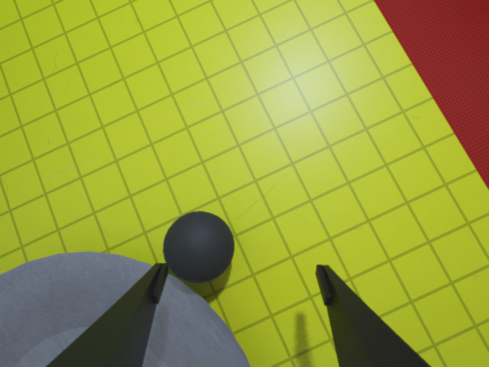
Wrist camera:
Query: The gripper should point straight at the ball. How far must it move in each in-plane direction (cm)?
Result: 2.2 cm left and 0.2 cm up in the tool frame.
Query: how far from the surface at 409,300 are the gripper tips right now
I need it in cm.
Result: 10.9 cm.
Query: Q: in the gripper frame, how should the end effector translate to align with the surface at 221,54 (cm)?
Result: Needs 1.5 cm left and 8.4 cm up to point at the surface at 221,54.
